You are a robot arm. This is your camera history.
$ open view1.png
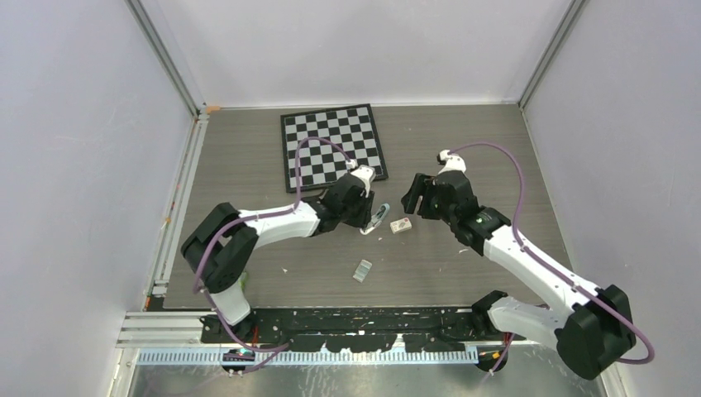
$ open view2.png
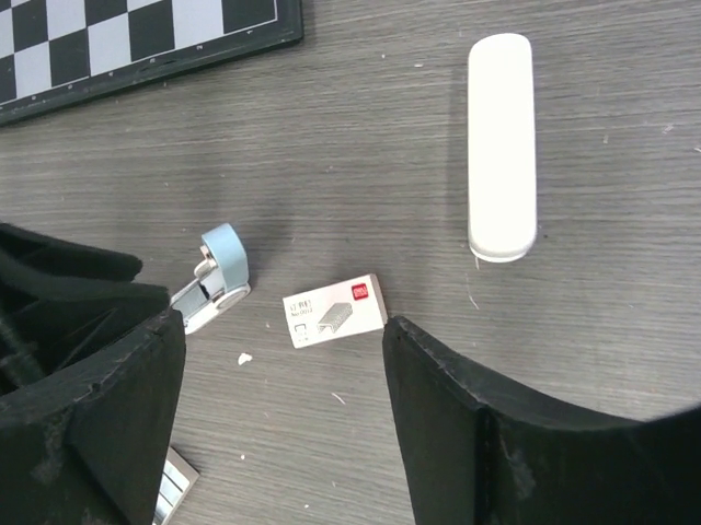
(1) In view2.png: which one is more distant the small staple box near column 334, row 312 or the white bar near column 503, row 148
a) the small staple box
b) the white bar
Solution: a
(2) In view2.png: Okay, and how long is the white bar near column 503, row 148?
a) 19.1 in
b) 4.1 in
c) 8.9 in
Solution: b
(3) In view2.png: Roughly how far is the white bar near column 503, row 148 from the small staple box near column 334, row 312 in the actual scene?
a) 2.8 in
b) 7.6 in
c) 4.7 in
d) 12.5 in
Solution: c
